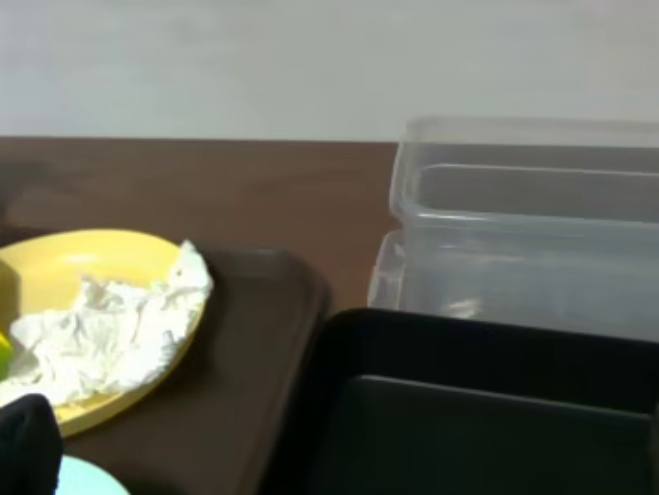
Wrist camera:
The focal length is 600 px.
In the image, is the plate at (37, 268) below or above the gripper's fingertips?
Above.
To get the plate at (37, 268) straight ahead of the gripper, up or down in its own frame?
Down.
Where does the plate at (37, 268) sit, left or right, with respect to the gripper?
Left.
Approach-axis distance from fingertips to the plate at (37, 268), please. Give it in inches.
11.4 in.
